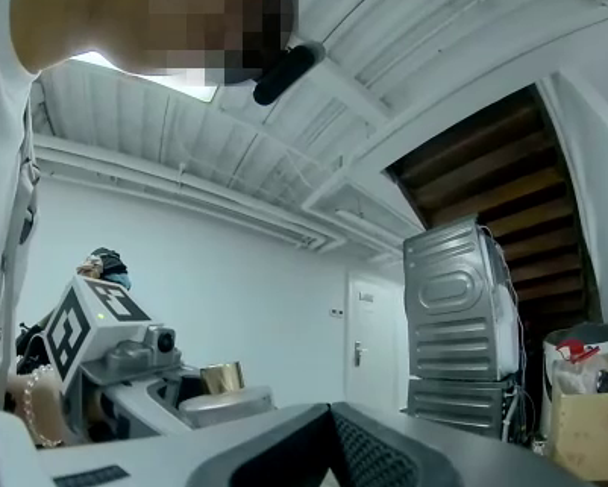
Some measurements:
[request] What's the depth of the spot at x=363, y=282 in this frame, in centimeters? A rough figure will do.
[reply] 309 centimeters.
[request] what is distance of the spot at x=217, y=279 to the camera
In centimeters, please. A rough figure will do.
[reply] 211 centimeters.
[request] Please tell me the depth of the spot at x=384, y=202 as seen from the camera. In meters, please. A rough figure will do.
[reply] 2.04 meters.
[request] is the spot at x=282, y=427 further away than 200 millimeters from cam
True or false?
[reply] False.
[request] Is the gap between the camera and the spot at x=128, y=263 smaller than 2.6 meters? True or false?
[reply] True.
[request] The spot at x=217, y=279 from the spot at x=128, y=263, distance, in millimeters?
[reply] 806 millimeters.
